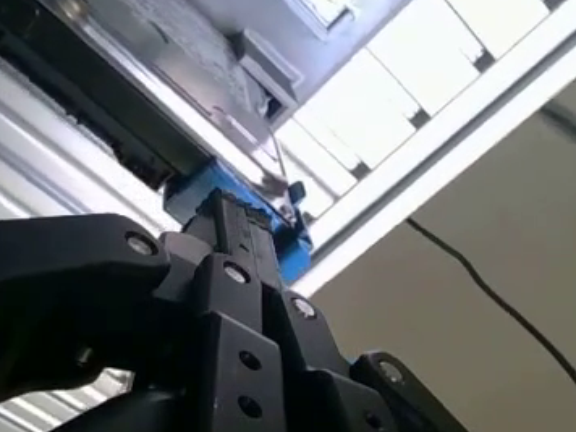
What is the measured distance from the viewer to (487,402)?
1.32 m

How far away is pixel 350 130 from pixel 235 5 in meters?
0.09

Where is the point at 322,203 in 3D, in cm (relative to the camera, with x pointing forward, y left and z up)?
(35.4, -1.8, 0.7)

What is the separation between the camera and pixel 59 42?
150 millimetres

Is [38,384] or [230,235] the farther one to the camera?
[230,235]

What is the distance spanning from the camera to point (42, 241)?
0.10 meters

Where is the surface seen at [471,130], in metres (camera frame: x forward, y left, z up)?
(0.342, -0.092, 0.043)

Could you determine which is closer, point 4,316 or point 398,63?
point 4,316

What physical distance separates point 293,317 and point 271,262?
2.2 centimetres

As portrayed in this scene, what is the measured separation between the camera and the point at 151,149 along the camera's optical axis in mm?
165

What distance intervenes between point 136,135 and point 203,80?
0.04 meters

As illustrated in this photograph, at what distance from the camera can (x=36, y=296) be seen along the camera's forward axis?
0.298 ft

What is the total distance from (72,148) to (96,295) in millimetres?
239

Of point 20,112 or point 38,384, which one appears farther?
point 20,112

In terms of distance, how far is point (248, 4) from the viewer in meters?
0.29

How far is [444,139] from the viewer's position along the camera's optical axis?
346mm

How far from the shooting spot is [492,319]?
120.4 cm

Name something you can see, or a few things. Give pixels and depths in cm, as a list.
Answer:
- disk (122,20): 16.7 cm
